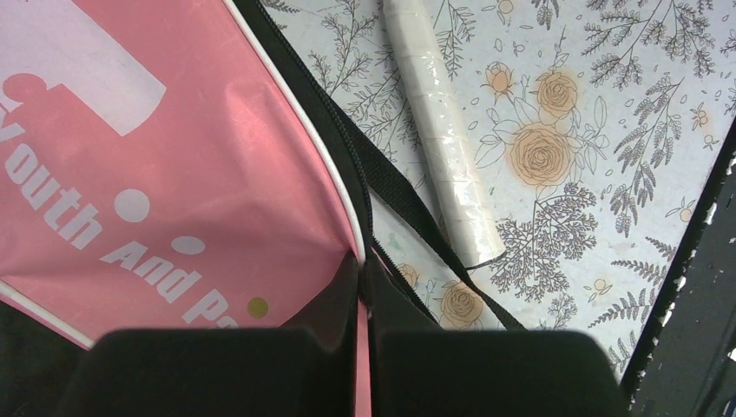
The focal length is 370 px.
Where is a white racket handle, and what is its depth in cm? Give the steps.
Position in the image: (476, 242)
Opposite edges: (420, 136), (464, 123)
Span in the image = sqrt((464 - 420)^2 + (136 - 123)^2) = 46 px
Real span: about 2.7 cm
Depth = focal length * real span / span in the image = 370 * 2.7 / 46 = 21.7 cm
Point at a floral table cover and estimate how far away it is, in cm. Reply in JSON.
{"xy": [594, 80], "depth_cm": 23.9}
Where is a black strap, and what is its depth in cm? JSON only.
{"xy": [390, 184], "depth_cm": 22.9}
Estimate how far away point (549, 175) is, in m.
0.237
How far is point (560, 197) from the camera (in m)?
0.237
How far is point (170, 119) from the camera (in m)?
0.146
